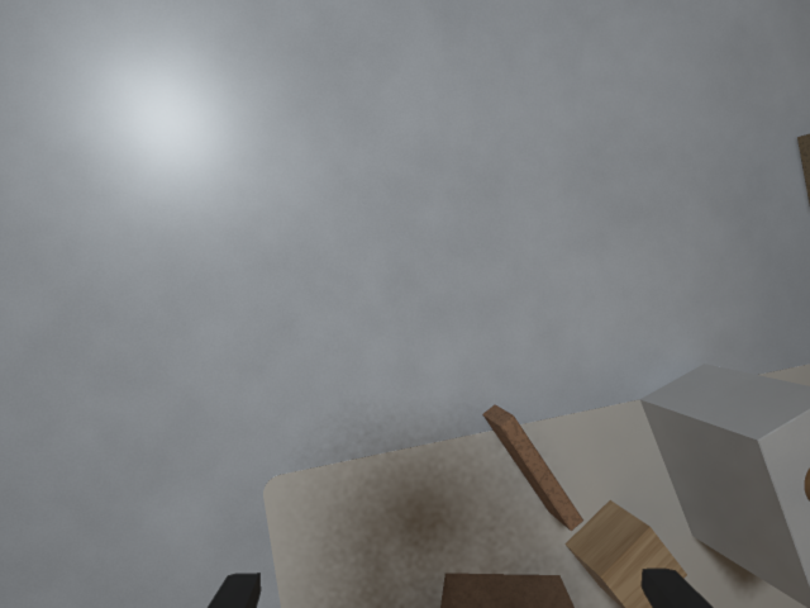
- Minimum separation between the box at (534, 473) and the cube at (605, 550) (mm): 20
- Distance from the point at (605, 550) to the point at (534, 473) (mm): 57
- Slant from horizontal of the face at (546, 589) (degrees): 66
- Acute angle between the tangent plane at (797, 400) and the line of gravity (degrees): 0
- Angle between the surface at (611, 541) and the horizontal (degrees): 90
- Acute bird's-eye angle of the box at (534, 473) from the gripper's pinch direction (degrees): 55
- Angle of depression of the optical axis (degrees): 76
